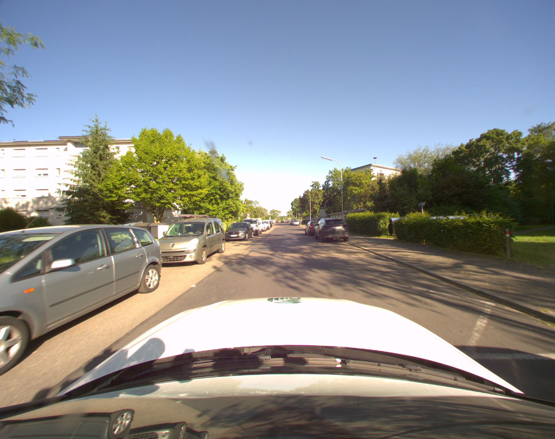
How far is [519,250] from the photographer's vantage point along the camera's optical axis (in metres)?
7.18

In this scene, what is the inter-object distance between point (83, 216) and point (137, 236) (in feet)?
72.2

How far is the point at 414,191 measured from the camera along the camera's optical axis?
21906 mm

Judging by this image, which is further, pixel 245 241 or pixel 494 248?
pixel 245 241

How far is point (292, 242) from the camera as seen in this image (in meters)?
14.6

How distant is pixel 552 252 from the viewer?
22.3 feet

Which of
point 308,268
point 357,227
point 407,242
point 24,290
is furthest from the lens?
point 357,227

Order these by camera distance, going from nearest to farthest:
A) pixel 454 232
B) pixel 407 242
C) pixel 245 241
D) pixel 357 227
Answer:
pixel 454 232 < pixel 407 242 < pixel 245 241 < pixel 357 227

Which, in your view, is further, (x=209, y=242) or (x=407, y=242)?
(x=407, y=242)

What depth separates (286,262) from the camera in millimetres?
7743

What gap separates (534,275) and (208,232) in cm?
982

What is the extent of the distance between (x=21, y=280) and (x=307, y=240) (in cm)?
1462

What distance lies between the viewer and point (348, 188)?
49434 mm

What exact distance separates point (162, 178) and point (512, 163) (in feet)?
150

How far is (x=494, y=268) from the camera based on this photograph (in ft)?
19.7

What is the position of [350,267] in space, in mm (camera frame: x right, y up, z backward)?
(2256, -1570, -6744)

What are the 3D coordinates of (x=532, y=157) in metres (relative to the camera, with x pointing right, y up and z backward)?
(38.69, 9.27, -32.04)

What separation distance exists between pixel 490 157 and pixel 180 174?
1740 inches

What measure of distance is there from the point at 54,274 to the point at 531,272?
980cm

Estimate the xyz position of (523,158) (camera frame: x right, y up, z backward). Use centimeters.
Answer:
(3539, 861, -3032)

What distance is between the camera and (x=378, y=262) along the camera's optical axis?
24.5 feet

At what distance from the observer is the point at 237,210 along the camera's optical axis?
27.9 metres

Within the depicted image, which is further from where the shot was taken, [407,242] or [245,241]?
[245,241]
